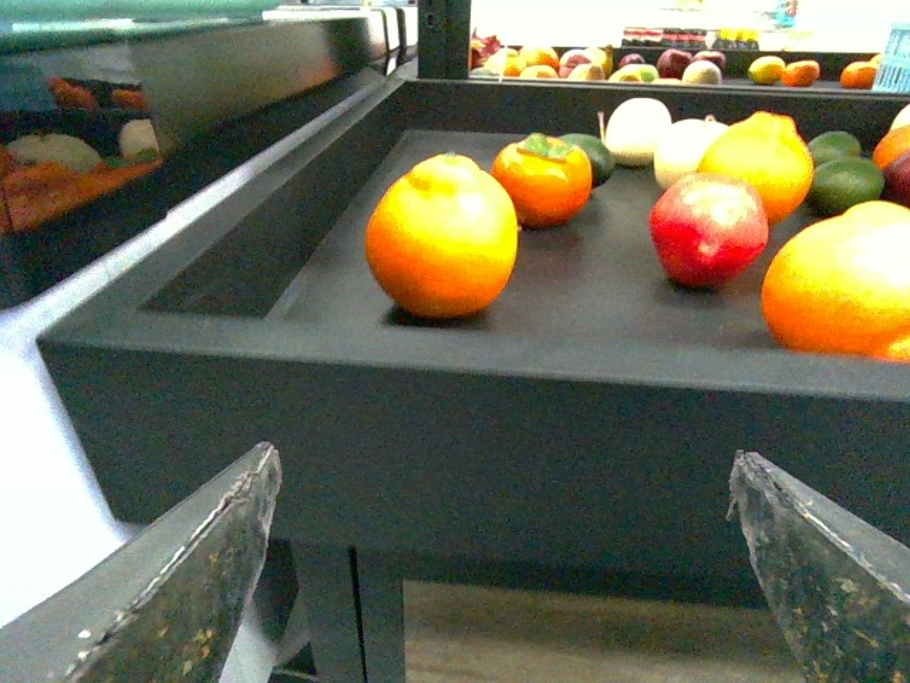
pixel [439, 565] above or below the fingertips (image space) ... below
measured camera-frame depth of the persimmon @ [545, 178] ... 45.3 cm
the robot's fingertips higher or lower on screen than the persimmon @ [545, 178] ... lower
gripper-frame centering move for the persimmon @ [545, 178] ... 6.5 cm to the right, 4.0 cm down
